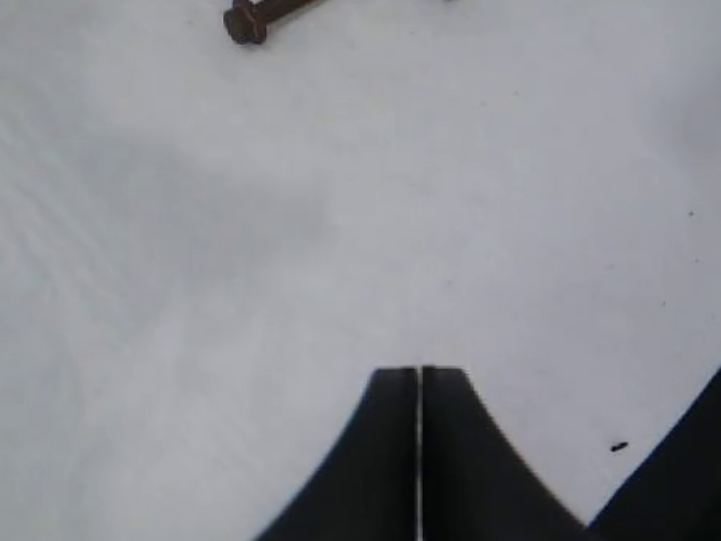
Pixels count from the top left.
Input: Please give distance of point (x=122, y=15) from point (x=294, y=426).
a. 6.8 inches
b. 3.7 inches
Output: a
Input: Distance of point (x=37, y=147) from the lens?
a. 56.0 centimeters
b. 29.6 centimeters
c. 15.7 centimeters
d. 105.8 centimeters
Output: b
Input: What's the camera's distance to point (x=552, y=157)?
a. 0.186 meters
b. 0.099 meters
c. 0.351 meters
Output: c
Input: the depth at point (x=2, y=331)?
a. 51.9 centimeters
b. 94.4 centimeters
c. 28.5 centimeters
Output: c
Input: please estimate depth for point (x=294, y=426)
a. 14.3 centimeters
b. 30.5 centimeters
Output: b
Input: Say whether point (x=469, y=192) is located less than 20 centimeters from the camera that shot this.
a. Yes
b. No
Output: b
